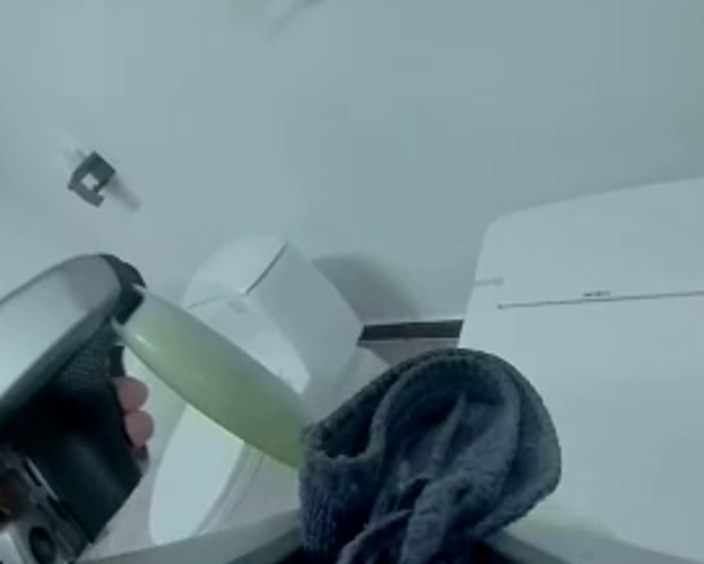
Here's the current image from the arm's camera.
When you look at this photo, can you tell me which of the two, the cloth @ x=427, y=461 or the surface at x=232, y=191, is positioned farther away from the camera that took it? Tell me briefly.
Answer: The surface at x=232, y=191 is further.
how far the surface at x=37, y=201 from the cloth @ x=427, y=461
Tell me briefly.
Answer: I get 251.1 cm.
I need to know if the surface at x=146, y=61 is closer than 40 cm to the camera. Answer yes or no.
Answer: No.
